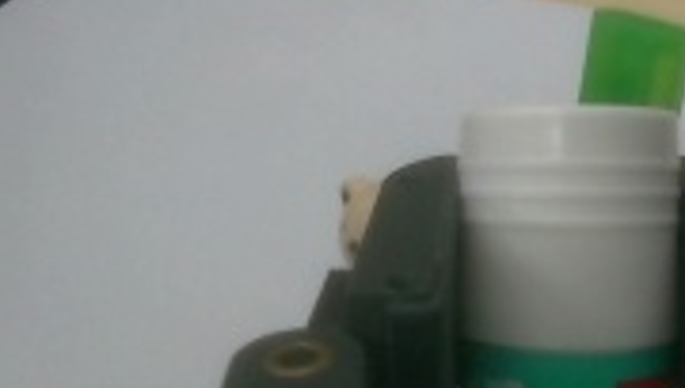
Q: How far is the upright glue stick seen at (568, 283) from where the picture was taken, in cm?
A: Roughly 7.3 centimetres.
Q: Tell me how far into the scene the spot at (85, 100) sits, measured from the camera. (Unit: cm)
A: Roughly 45.1 centimetres.
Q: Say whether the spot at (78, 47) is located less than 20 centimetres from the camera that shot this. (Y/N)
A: N.
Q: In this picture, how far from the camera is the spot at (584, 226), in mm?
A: Roughly 72 millimetres.
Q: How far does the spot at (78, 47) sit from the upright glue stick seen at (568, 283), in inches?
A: Roughly 18.1 inches.
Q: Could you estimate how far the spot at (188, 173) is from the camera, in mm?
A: Roughly 383 millimetres.
